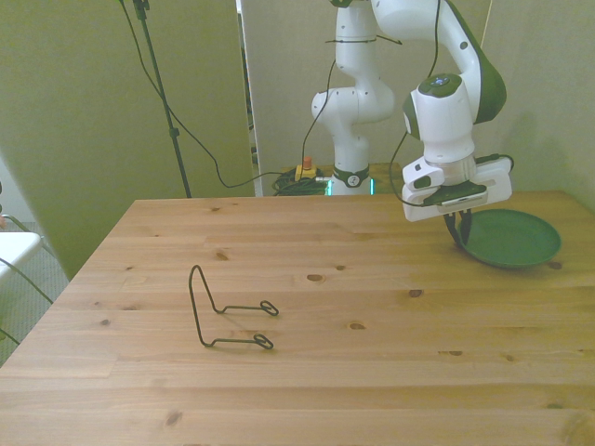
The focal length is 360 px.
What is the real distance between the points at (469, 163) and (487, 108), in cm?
11.1
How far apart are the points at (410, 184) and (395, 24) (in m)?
0.33
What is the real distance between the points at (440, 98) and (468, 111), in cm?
5.3
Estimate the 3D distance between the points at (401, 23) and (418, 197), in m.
0.34
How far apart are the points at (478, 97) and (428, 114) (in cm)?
12.5
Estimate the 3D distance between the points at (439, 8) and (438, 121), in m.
0.26
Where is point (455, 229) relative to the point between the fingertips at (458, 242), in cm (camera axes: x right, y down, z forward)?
-2.2, -3.0, -3.2
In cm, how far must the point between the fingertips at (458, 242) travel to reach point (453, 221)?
6.8
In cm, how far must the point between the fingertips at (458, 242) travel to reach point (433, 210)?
11.7
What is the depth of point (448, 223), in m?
0.72
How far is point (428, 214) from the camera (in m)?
0.71
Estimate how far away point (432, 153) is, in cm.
62.8
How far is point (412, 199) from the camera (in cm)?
69.2
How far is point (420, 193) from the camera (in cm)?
68.2
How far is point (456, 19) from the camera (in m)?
0.68
